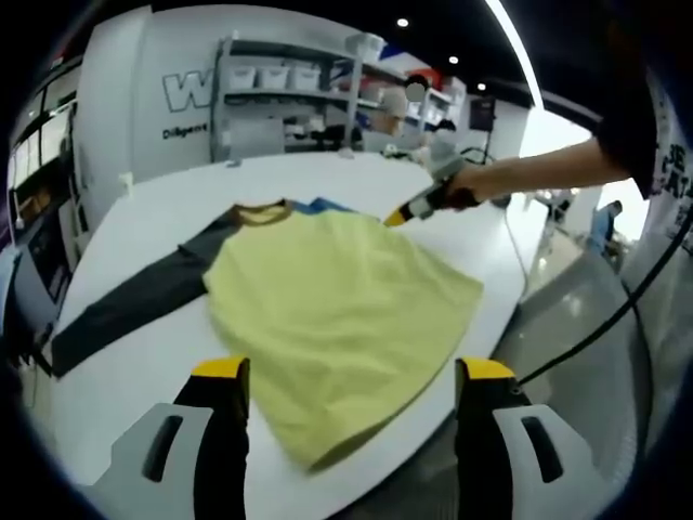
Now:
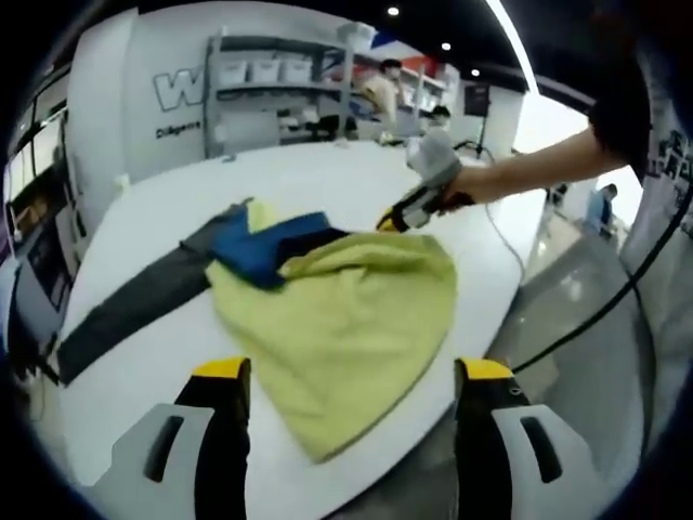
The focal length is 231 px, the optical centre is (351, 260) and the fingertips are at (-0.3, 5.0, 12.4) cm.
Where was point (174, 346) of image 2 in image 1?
[170, 348]
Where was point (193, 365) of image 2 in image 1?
[191, 365]
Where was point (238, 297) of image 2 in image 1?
[235, 303]
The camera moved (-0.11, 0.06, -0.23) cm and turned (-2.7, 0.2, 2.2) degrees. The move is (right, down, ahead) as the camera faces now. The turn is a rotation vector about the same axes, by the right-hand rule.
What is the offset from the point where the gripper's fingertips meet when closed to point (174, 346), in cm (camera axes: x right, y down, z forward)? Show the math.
Same point in image 1: (170, 348)
Lens distortion: too large to triangulate
Depth by eye: about 18.5 cm
Right of the camera: about -19.4 cm
Down from the camera: about 9.4 cm
Offset = (right, down, depth) - fingertips = (-19.4, 9.4, 18.5) - (-0.3, 5.0, 12.4) = (-19.1, 4.4, 6.1) cm
Would the fingertips close on that exact spot? no
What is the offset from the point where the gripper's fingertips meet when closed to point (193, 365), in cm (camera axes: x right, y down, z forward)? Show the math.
Same point in image 1: (191, 365)
Lens distortion: too large to triangulate
Depth by eye: about 17.5 cm
Right of the camera: about -16.1 cm
Down from the camera: about 10.6 cm
Offset = (right, down, depth) - fingertips = (-16.1, 10.6, 17.5) - (-0.3, 5.0, 12.4) = (-15.8, 5.6, 5.1) cm
Would the fingertips close on that exact spot? no
